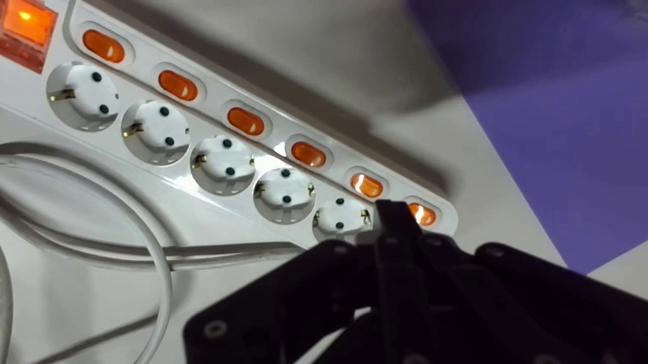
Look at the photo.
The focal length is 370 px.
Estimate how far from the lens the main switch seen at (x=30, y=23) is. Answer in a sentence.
The main switch seen at (x=30, y=23) sits about 19.4 centimetres away.
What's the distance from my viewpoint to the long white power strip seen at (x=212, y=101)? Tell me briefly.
Depth: 21.4 centimetres.
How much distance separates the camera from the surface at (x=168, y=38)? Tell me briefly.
21.8 centimetres from the camera.
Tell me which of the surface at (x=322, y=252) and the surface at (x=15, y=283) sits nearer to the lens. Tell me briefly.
The surface at (x=322, y=252).
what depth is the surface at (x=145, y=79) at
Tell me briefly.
Looks like 20.9 centimetres.
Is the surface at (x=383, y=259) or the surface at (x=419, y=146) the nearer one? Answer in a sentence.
I'd say the surface at (x=383, y=259).
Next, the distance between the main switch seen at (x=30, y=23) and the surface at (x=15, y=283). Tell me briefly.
Roughly 21.0 centimetres in a straight line.
